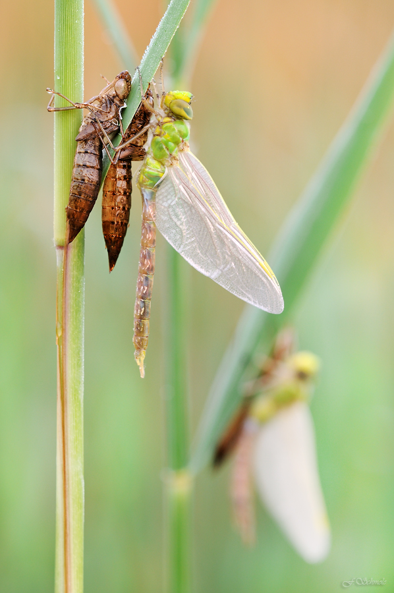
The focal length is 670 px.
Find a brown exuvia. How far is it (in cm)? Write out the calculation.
Location: (93, 147)
Edges: (68, 242), (122, 72)
Size in pixels = √((122 − 68)² + (242 − 72)²) = 178 px
Physical size ≈ 4.8 cm
Depth = focal length × physical size ÷ size in pixels = 670 × 4.8 ÷ 178 = 18.1 cm
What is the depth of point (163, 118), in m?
0.23
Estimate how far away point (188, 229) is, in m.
0.22
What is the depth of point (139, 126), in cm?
22.4
